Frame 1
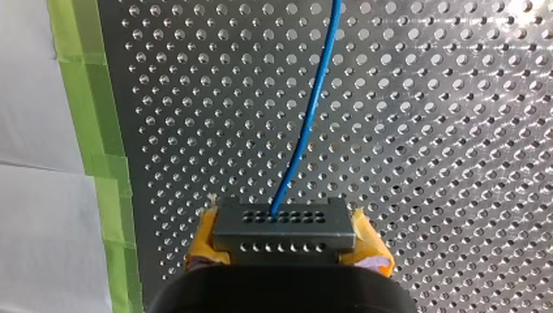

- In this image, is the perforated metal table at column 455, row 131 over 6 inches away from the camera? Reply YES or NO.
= YES
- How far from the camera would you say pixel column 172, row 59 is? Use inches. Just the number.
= 14.2
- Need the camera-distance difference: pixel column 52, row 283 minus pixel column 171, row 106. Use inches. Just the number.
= 5.4
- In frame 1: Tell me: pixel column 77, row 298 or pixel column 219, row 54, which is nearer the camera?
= pixel column 219, row 54
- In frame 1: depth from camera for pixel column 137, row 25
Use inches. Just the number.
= 13.9
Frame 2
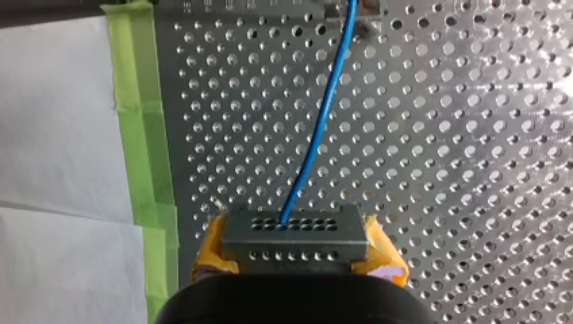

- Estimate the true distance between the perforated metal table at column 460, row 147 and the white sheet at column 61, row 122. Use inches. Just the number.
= 15.4
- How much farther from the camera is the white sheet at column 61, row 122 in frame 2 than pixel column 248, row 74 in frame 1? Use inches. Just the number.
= 2.9
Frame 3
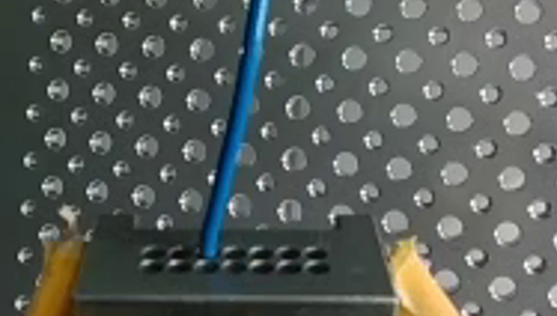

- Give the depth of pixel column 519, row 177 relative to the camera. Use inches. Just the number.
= 13.1
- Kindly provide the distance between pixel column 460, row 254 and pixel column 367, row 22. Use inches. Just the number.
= 3.7
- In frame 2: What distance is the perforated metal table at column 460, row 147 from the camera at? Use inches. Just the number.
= 13.0
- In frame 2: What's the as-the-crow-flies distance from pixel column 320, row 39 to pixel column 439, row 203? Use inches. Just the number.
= 6.7
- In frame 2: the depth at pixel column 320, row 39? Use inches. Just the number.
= 13.3
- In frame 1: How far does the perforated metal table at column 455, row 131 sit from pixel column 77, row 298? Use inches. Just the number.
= 19.3
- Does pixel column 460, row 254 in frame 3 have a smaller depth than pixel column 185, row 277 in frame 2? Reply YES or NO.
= YES
